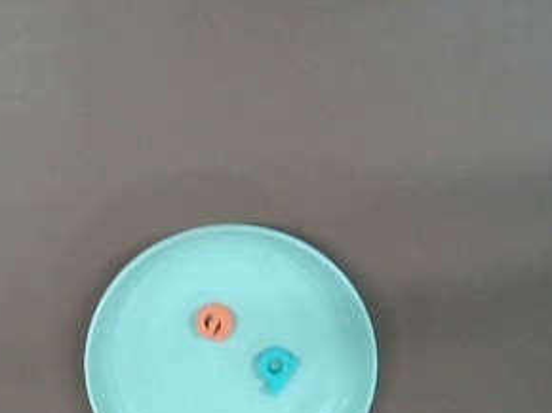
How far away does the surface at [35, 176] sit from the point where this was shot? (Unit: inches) The depth is 19.3 in.
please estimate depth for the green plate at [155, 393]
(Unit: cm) Its depth is about 51.6 cm.
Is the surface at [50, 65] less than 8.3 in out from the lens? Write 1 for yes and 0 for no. 0
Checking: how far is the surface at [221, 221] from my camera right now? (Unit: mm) It's about 507 mm away.
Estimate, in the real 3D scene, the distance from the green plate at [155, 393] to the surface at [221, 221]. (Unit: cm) Straight line: 13.2 cm.
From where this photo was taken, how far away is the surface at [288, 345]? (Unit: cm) Depth: 52.1 cm.
